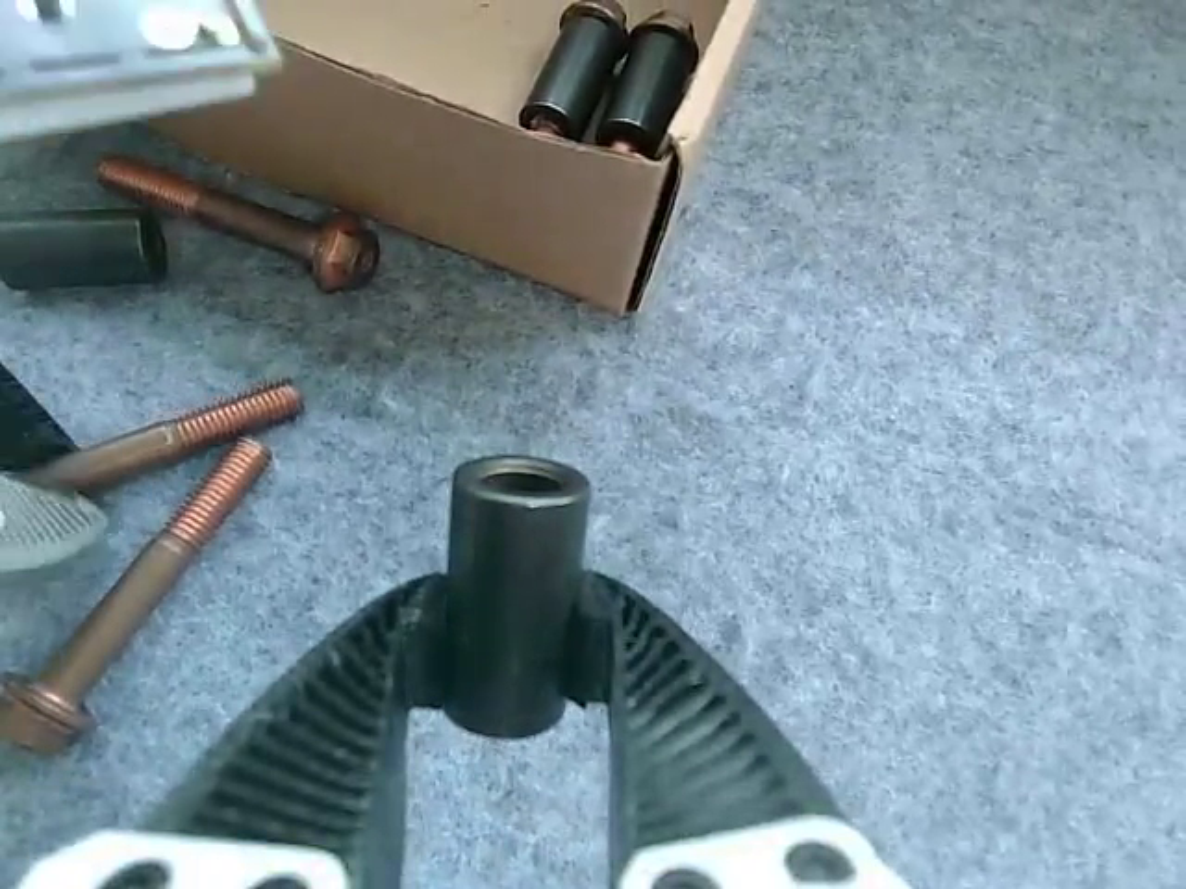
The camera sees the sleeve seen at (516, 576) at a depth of 11.1 centimetres.
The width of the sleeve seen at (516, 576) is 1.8 centimetres.
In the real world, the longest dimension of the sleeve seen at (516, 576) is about 4.0 centimetres.
